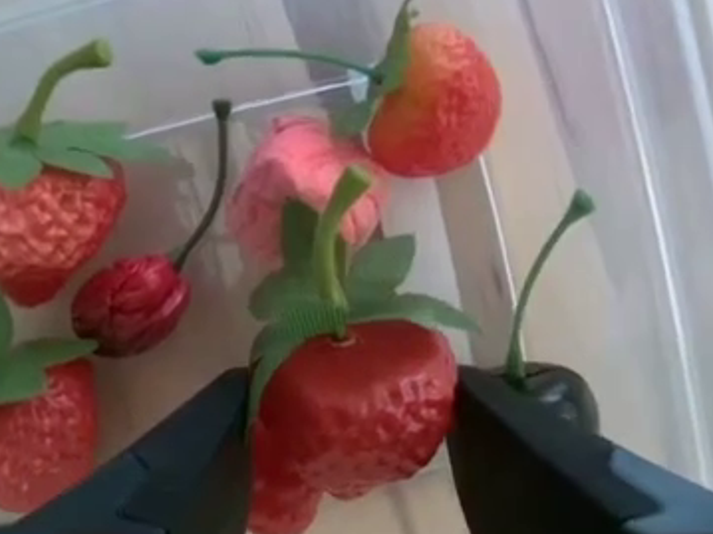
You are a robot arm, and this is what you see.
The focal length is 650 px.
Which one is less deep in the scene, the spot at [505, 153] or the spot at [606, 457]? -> spot at [606, 457]
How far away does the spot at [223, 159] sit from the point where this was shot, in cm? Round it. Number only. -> 14
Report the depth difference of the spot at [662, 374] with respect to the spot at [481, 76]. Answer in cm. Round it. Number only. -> 2
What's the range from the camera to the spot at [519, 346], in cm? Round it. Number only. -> 14
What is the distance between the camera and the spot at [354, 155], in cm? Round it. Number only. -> 12
